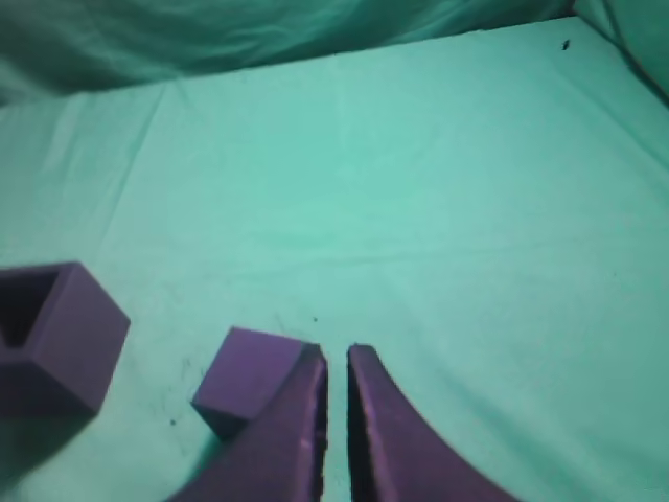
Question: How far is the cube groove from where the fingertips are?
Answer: 27.9 cm

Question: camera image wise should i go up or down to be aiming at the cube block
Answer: down

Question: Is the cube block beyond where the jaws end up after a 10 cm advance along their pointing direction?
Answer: yes

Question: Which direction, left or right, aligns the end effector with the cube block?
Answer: left

